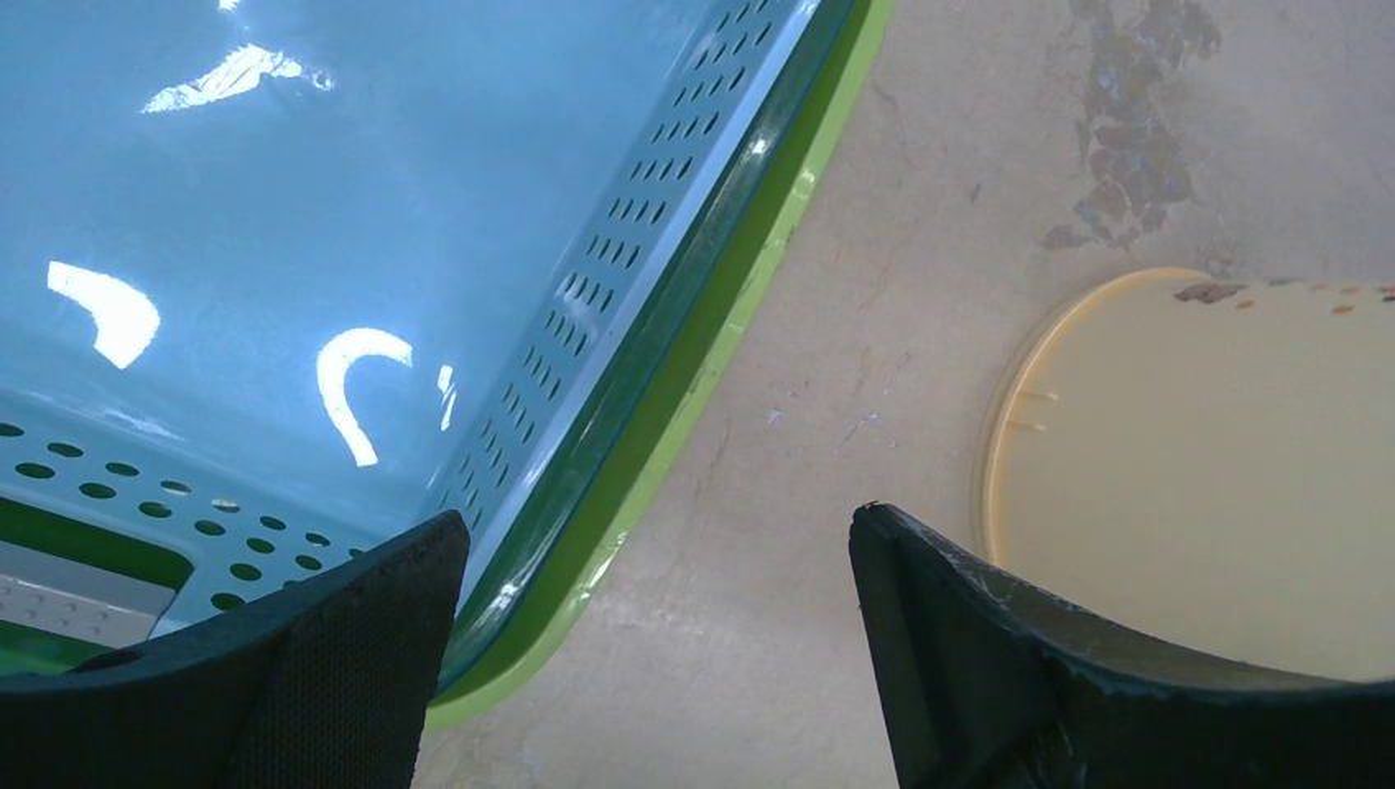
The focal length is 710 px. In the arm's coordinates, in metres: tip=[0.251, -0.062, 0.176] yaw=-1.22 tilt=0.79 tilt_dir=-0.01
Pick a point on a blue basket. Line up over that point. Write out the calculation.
Blue basket: pixel (351, 201)
Where the gripper would land: (591, 450)
Gap right in the picture ≈ -0.077 m
Gap up in the picture ≈ 0.087 m
Picture right, in the arm's axes = (cos(yaw), sin(yaw)) = (cos(-1.22), sin(-1.22)) = (0.344, -0.939)
Picture up, in the arm's axes = (-sin(yaw), cos(yaw)) = (0.939, 0.344)
Move = gap right × picture right + gap up × picture up = -0.077 × (0.344, -0.939) + 0.087 × (0.939, 0.344) = (0.055, 0.102) m
Goal = tip + move = (0.251, -0.062) + (0.055, 0.102) = (0.306, 0.040) m
Length of the move = √(0.055² + 0.102²) = 0.116 m
Lined up before moving (within 0.02 m)? 0.116 ≥ 0.02, so no
